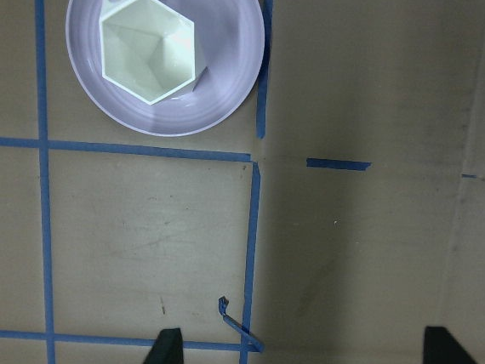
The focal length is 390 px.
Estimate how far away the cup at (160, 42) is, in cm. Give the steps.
True size ≈ 9.2 cm
Edge pixels: (101, 46), (194, 40)
Size in the image = √((194 - 101)² + (46 - 40)²) = 93 px
Depth = focal length · true size / size in the image = 390 · 9.2 / 93 = 38.6 cm
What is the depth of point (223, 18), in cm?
41.0
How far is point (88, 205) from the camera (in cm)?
45.4
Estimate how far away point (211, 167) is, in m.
0.45
